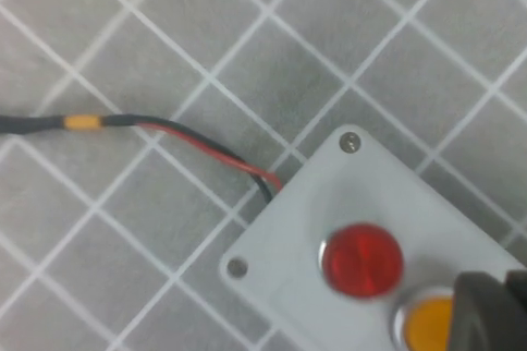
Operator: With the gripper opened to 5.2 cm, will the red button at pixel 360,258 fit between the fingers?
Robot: Yes.
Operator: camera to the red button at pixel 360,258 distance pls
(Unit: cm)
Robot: The red button at pixel 360,258 sits 21.1 cm from the camera.
